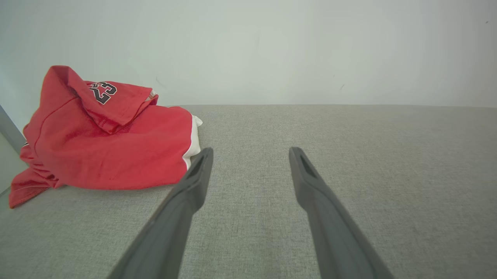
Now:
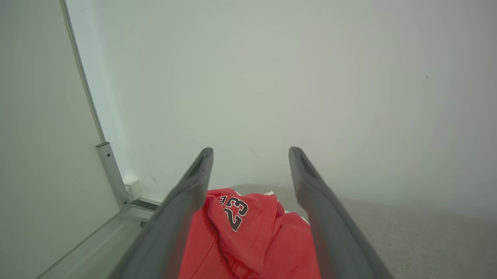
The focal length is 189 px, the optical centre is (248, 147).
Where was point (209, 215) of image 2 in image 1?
[68, 84]
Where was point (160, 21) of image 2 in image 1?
out of view
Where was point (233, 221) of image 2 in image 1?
[100, 97]
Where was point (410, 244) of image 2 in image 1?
[263, 114]
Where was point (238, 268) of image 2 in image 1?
[105, 124]
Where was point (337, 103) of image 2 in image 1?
[220, 20]
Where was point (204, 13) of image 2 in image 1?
out of view
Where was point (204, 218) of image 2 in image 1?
[61, 83]
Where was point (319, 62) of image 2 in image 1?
out of view
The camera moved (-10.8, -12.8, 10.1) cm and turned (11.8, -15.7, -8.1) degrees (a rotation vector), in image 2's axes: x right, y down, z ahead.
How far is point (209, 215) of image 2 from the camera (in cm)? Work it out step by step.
Same point in image 1: (68, 84)
Lens distortion: too large to triangulate
Depth ≈ 20.1 cm
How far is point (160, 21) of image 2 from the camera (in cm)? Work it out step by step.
Same point in image 1: out of view, so can't triangulate
Depth ≈ 55.7 cm
